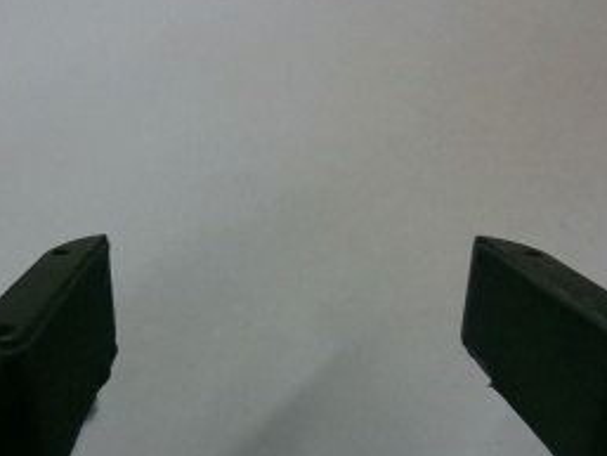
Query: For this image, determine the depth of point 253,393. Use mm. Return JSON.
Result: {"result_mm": 157}
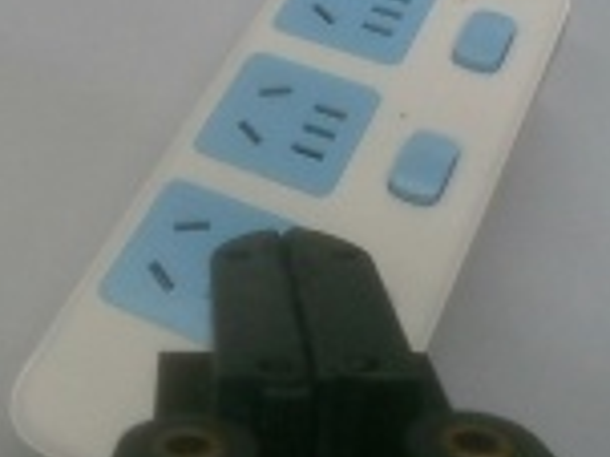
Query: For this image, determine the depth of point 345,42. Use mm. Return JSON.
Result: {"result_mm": 219}
